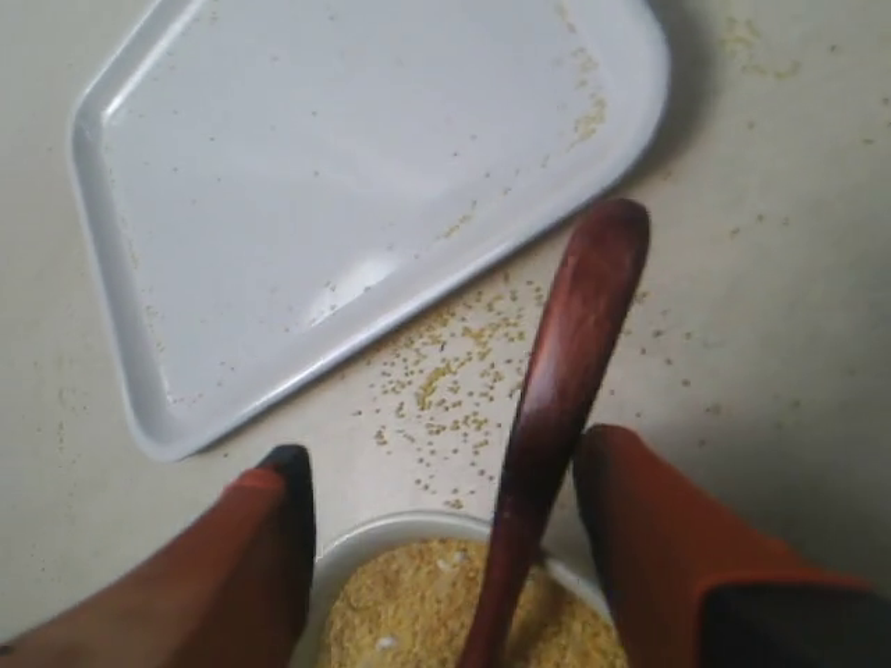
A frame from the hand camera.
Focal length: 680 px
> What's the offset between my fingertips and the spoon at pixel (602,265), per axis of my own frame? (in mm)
Right 20 mm / up 46 mm / back 11 mm
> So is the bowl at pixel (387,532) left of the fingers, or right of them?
Left
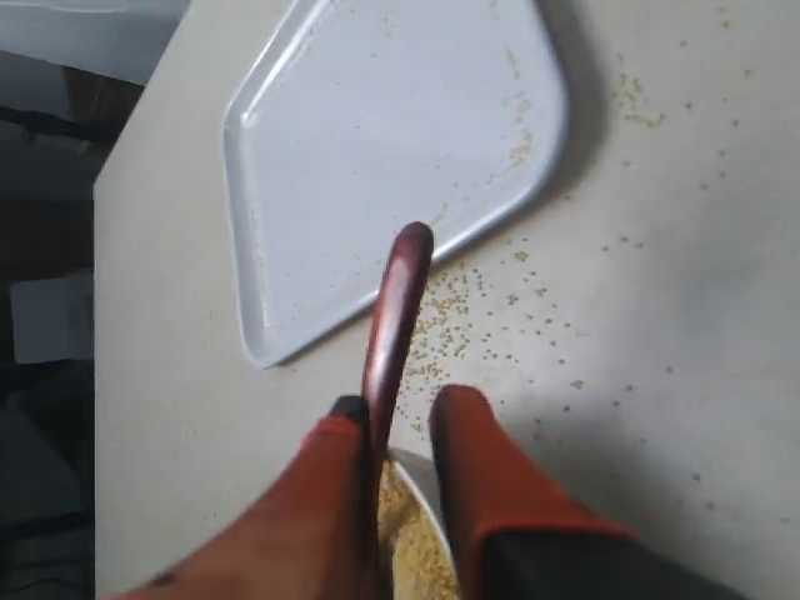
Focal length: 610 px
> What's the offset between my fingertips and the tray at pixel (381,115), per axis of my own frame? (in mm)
Left 7 mm / up 42 mm / forward 202 mm
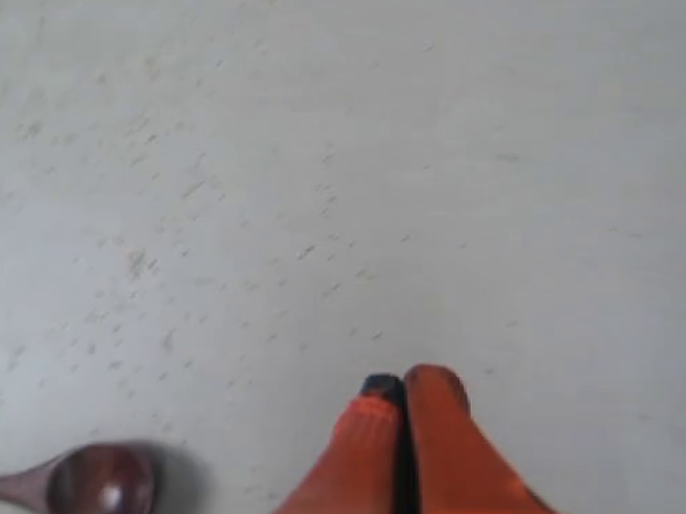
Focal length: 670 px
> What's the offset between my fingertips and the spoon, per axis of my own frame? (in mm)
Left 120 mm / down 112 mm / forward 119 mm
